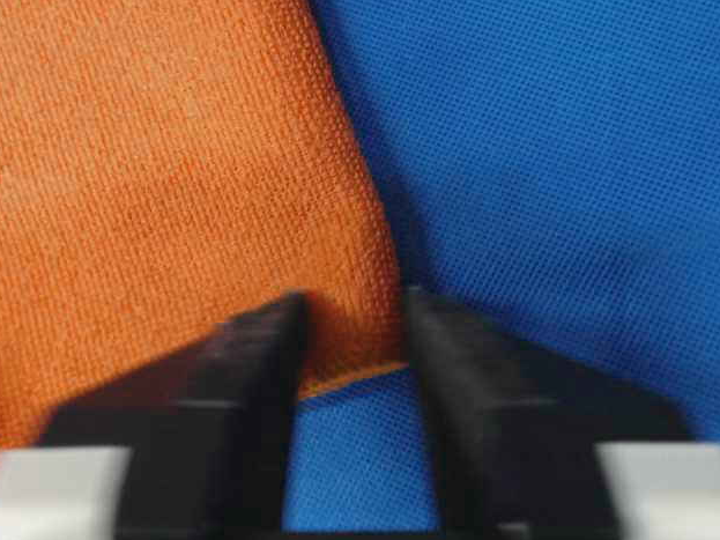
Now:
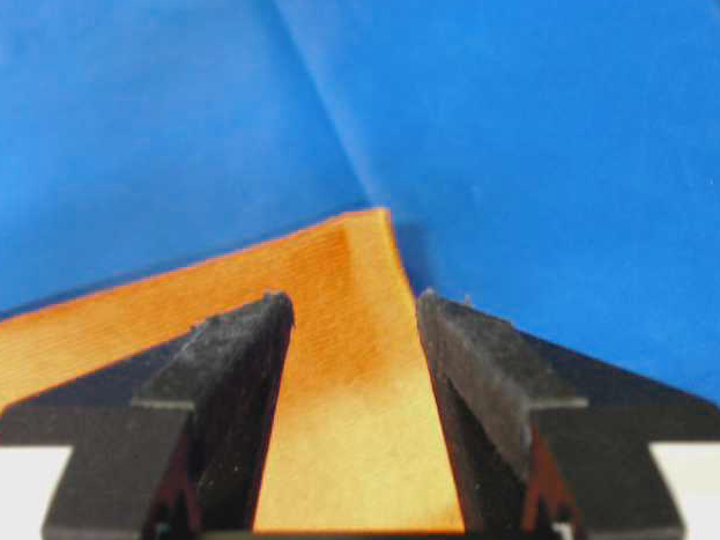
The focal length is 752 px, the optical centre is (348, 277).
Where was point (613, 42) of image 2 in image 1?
out of view
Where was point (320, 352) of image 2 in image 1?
out of view
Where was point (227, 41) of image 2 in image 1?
out of view
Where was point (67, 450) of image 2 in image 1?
on the gripper
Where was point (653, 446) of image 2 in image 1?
on the gripper
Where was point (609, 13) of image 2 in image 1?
out of view
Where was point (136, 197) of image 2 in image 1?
out of view
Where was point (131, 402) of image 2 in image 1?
on the gripper
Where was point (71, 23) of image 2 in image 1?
out of view
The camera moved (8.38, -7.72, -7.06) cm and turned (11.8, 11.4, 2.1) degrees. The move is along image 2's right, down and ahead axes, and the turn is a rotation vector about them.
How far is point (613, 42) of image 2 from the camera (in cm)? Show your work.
In image 1: out of view, so can't triangulate
Estimated depth ≈ 30.0 cm
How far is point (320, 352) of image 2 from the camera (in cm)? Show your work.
In image 1: out of view, so can't triangulate
Estimated depth ≈ 26.0 cm
